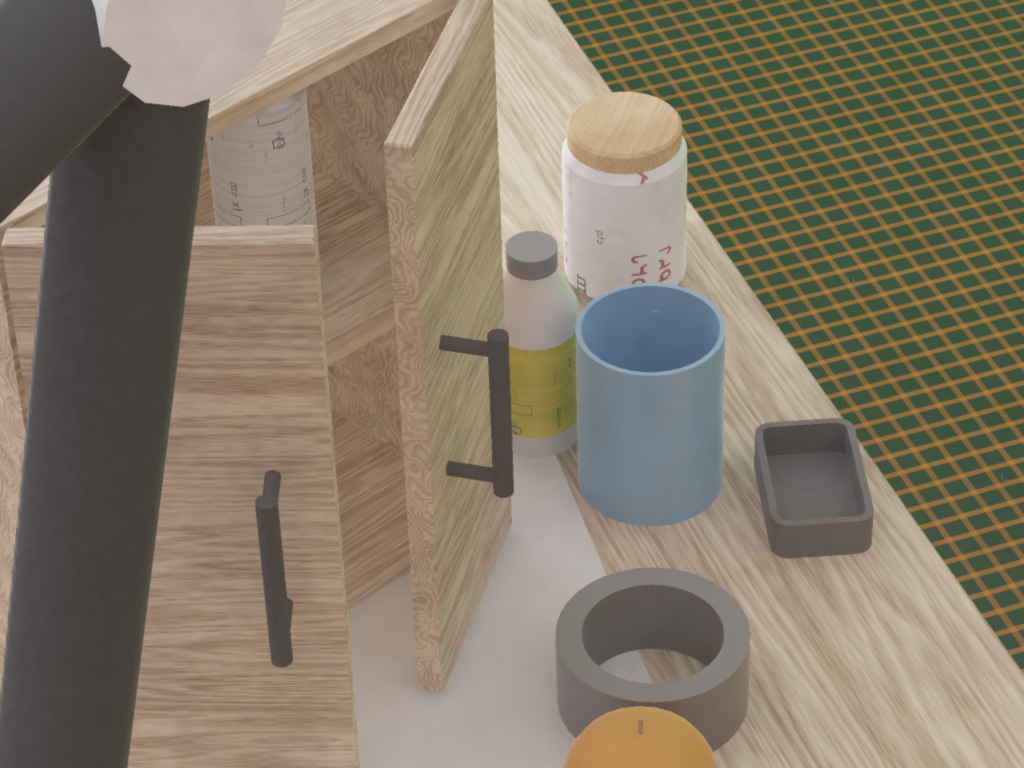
Seen from the camera, the bottle seen at (540, 346) lies at a depth of one hundred eighty-four centimetres.
Seen from the camera, the jar seen at (624, 193) lies at a depth of one hundred ninety-five centimetres.
Seen from the camera, the mug seen at (650, 416) lies at a depth of one hundred eighty centimetres.
Seen from the camera, the spot at pixel (596, 485) lies at a depth of one hundred eighty-five centimetres.
Seen from the camera, the spot at pixel (700, 1) lies at a depth of three hundred ninety-four centimetres.
Seen from the camera, the spot at pixel (762, 30) lies at a depth of three hundred eighty-nine centimetres.
The spot at pixel (867, 557) is at a depth of one hundred eighty-two centimetres.
